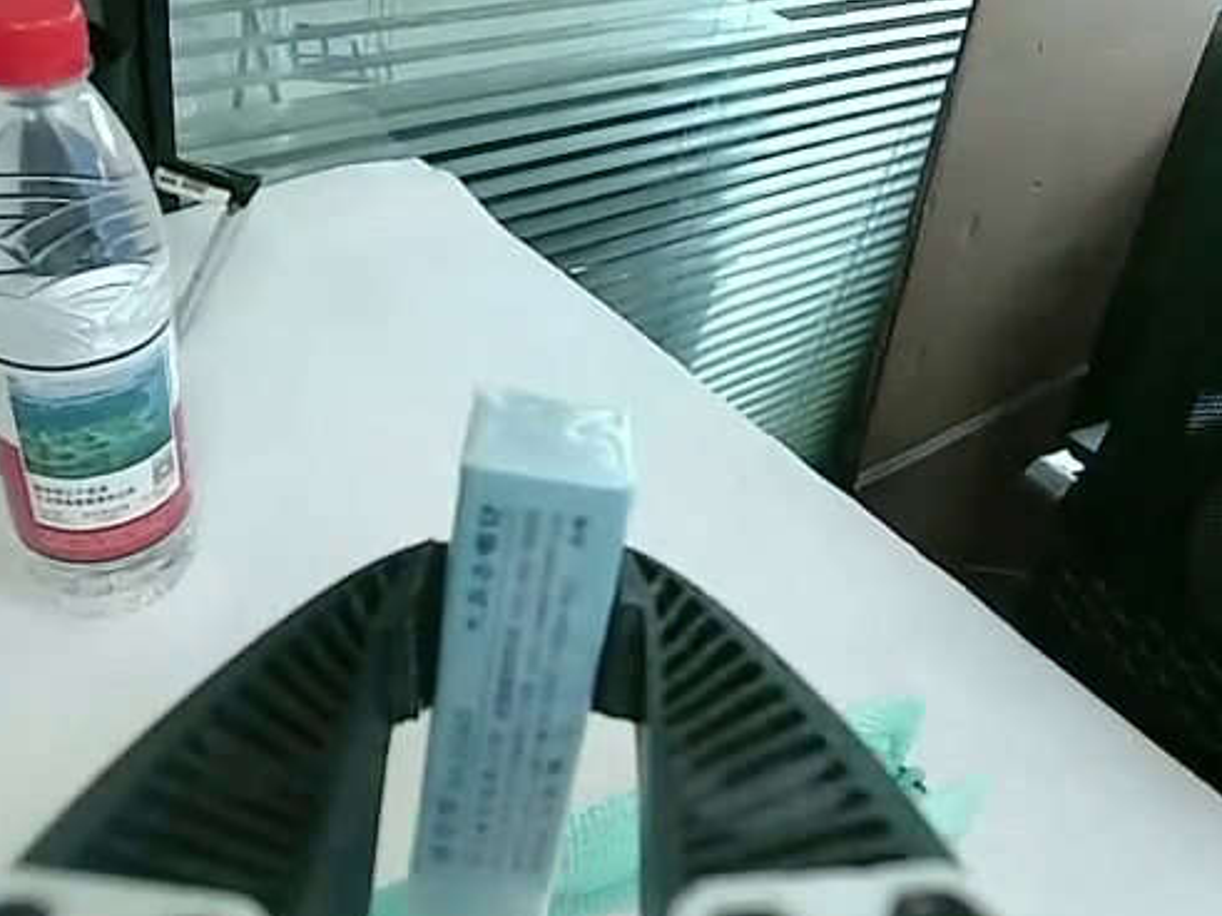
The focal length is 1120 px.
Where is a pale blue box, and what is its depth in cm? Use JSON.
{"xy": [533, 518], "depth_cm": 12.3}
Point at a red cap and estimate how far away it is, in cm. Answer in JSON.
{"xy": [26, 38], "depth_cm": 29.1}
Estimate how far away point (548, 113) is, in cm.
81.3
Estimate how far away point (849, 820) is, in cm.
9.1
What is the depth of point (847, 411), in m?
1.255
